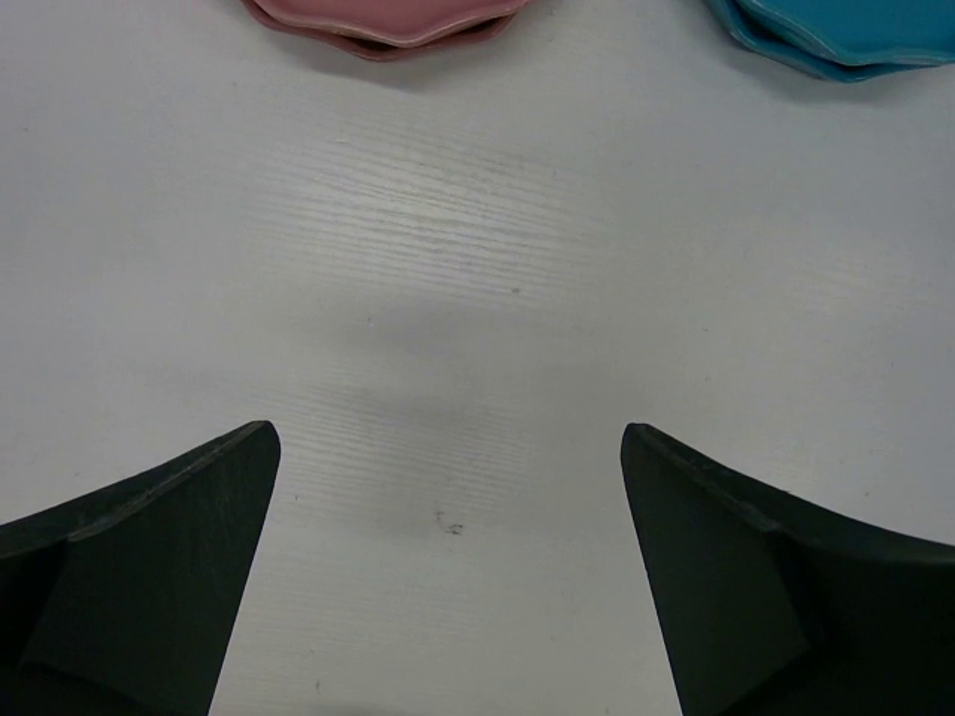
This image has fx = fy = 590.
To center on the blue plate located at (x=837, y=33), the arm must translate right.
Only counting the approach direction, the blue plate located at (x=837, y=33) is forward of the fingertip plane by 197 mm.
